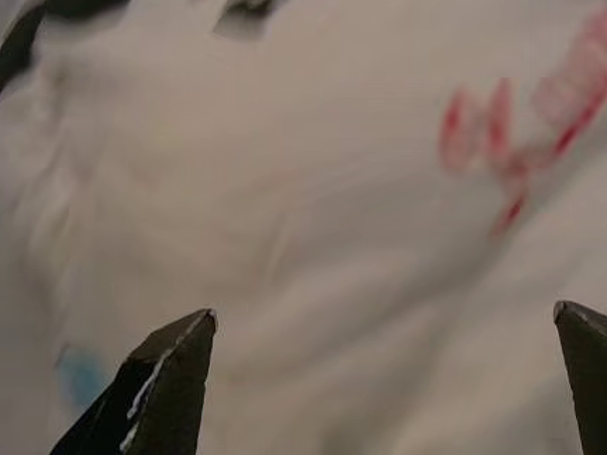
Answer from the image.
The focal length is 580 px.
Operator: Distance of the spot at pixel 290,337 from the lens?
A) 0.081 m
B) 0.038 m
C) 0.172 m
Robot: C
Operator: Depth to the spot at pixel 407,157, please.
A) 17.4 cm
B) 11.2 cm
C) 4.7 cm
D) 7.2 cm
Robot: A
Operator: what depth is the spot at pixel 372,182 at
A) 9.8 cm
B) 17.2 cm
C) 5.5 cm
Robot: B
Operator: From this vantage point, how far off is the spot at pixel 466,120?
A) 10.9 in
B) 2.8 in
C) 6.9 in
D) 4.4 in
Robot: C
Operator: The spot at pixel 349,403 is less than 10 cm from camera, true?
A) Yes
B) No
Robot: B
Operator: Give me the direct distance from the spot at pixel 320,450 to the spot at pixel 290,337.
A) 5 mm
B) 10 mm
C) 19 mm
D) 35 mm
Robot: D
